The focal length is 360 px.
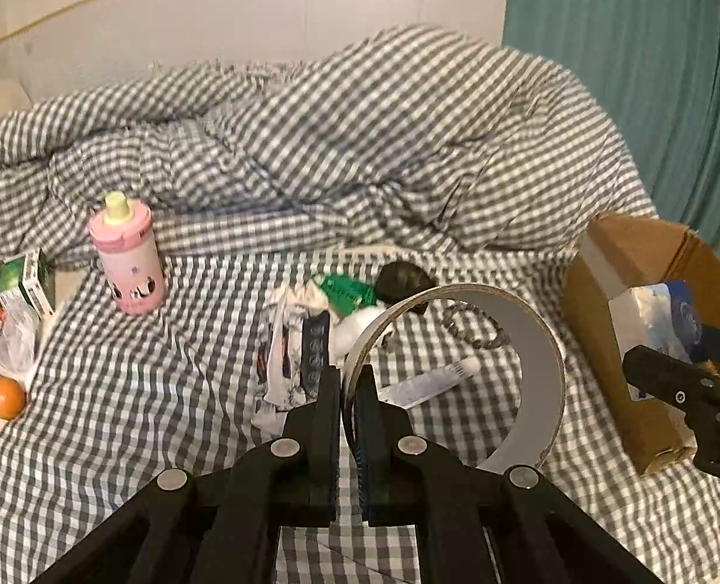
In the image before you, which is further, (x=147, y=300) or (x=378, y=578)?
(x=147, y=300)

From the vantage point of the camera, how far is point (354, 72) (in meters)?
0.399

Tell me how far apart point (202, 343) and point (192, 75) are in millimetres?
447

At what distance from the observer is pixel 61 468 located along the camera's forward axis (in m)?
0.233

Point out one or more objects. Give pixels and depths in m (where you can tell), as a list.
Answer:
- orange [7, 398]
- tissue pack [657, 311]
- checked bedsheet [133, 399]: 0.320 m
- green packet [345, 289]: 0.418 m
- pink bottle [130, 260]: 0.373 m
- small tube [427, 380]: 0.363 m

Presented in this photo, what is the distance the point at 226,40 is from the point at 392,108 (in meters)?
0.972

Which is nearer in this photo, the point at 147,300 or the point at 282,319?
the point at 282,319

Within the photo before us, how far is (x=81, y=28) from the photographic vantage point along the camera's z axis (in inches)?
30.94

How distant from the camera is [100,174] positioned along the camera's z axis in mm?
424

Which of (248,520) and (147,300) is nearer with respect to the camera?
(248,520)

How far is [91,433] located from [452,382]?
0.382 meters

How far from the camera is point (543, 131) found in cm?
49.0

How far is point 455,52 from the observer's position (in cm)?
42.5

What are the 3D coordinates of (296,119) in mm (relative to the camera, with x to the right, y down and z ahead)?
(-77, -213, 411)

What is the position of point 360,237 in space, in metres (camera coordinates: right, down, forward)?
(0.001, -0.082, 0.543)

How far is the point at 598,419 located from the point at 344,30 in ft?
4.172

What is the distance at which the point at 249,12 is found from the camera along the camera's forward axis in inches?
36.15

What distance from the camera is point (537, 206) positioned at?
48.6cm
